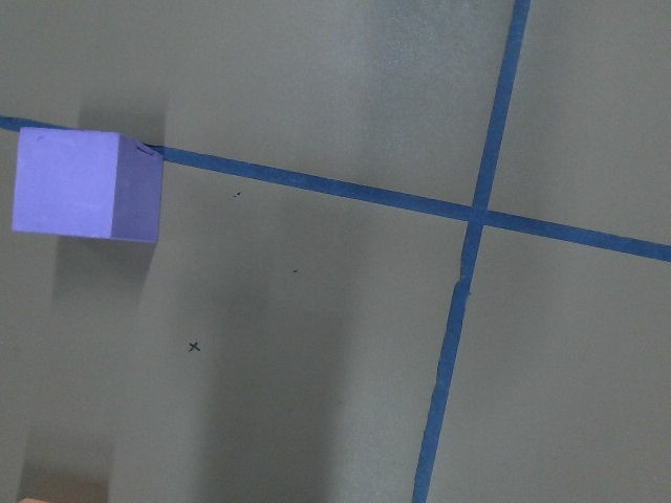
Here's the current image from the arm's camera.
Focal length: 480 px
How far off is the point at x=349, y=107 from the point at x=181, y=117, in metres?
Just about 0.114 m.
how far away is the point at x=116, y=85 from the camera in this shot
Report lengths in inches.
The point at x=116, y=85 sits about 13.1 in away.
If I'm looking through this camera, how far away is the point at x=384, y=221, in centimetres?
Estimated at 32.1 cm.
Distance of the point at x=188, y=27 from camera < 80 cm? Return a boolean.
True
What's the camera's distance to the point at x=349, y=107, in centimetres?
Roughly 32.4 cm from the viewpoint.
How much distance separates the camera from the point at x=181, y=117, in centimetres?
33.0 cm.
